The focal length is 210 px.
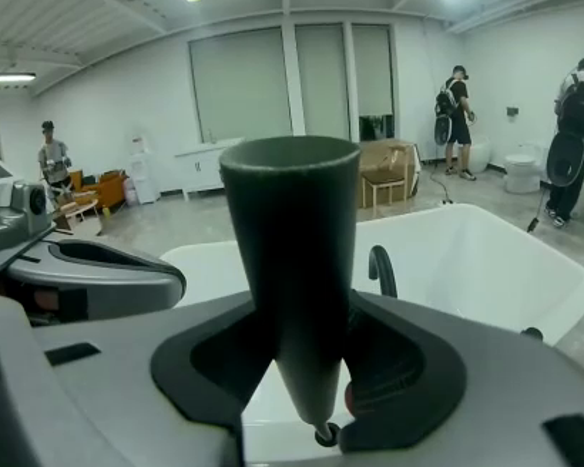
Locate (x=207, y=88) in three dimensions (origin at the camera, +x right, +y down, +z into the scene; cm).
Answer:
(-148.6, -232.3, 298.4)

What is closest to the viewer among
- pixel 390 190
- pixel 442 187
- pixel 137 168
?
pixel 390 190

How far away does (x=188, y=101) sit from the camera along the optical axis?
3014 millimetres

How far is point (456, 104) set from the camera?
220.1cm

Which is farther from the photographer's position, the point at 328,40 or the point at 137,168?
the point at 137,168

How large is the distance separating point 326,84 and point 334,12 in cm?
125.6

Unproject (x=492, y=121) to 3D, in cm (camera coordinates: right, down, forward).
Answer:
(335.5, -172.3, 238.3)

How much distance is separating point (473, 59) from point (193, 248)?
4816mm

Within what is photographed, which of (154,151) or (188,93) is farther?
(154,151)

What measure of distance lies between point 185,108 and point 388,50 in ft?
11.975

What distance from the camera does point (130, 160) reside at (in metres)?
3.209

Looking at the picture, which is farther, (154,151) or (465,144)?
(154,151)

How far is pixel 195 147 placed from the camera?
10.396 feet

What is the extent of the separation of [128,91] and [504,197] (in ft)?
19.927

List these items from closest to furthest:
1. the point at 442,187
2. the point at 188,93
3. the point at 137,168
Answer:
the point at 442,187 → the point at 188,93 → the point at 137,168

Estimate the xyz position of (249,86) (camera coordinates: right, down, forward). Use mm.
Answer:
(-747, -2354, 2976)

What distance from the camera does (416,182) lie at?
2.224 m

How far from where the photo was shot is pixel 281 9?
2.104 metres

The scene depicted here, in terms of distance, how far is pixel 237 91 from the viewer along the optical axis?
3.023m

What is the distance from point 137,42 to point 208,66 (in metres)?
1.358

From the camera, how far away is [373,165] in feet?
6.867

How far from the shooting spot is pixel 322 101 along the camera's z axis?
3.100 m

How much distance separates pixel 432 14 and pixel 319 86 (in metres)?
2.352
